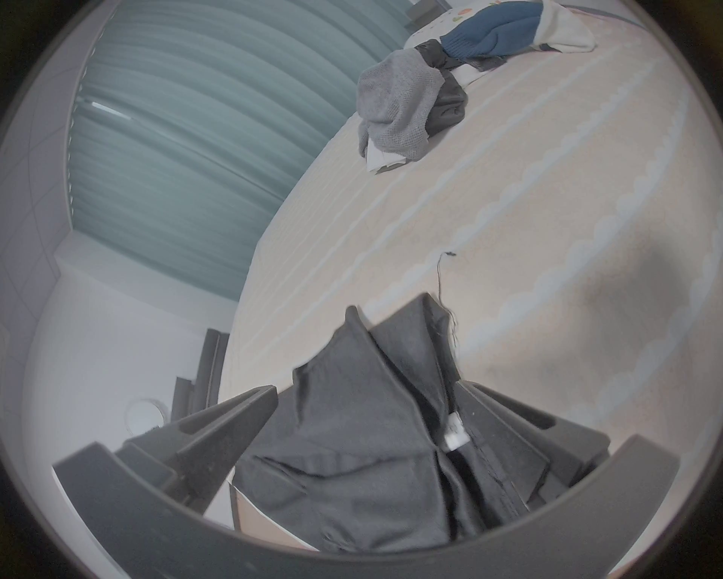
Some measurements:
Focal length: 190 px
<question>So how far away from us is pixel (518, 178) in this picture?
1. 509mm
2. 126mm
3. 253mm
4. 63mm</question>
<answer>2.</answer>
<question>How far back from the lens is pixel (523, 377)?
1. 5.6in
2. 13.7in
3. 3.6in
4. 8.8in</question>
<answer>3.</answer>
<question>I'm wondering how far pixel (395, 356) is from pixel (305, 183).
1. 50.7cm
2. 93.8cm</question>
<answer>2.</answer>
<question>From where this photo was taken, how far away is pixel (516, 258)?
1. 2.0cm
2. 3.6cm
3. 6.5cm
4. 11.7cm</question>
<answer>4.</answer>
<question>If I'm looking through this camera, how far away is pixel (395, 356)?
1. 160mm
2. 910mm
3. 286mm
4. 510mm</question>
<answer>1.</answer>
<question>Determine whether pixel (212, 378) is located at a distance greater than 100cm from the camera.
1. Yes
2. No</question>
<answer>1.</answer>
